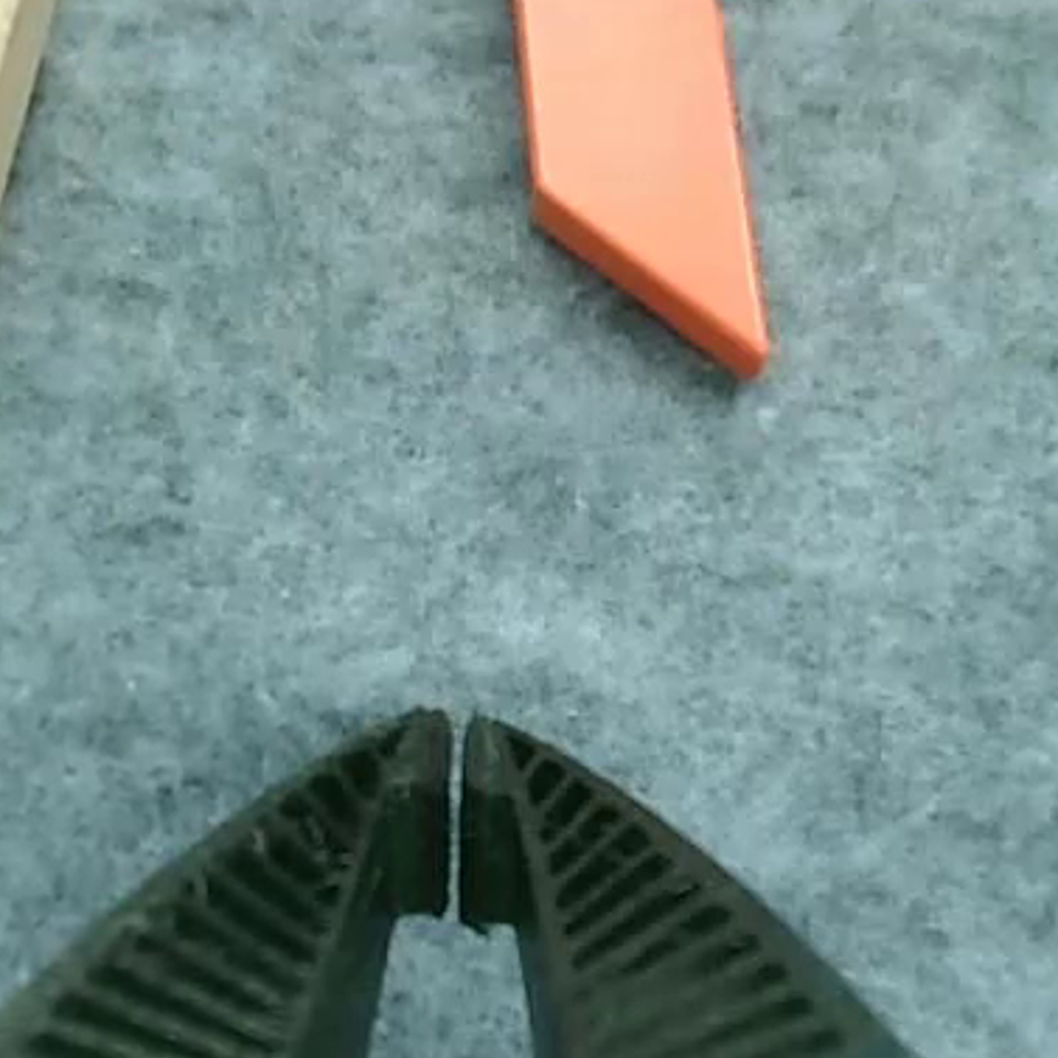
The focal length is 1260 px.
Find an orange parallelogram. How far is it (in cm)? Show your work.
Location: (635, 108)
Edge pixels: (525, 133), (736, 102)
Size in pixels = √((736 - 525)² + (133 - 102)²) = 213 px
Actual size ≈ 2.6 cm
Distance from the camera = focal length × actual size / size in pixels = 1260 × 2.6 / 213 = 15.4 cm
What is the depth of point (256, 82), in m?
0.167
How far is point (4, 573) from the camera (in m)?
0.151
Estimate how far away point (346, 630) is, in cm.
14.7
